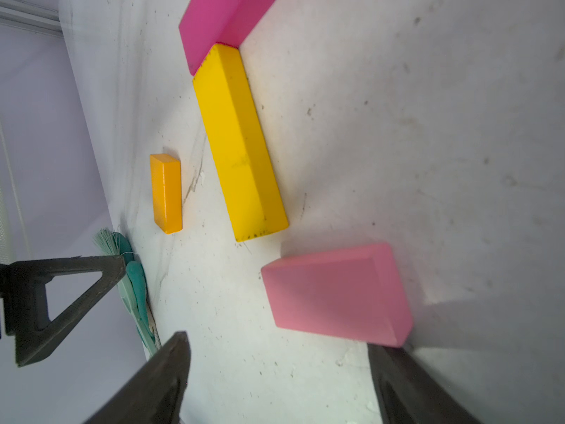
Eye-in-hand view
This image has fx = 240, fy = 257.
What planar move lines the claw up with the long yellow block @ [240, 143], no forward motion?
0.019 m to the left, 0.062 m up
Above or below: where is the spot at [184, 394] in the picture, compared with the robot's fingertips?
Below
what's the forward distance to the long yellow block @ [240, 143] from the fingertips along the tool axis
Approximately 0.054 m
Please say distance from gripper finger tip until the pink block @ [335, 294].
Approximately 0.030 m
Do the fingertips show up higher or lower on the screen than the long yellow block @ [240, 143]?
Lower
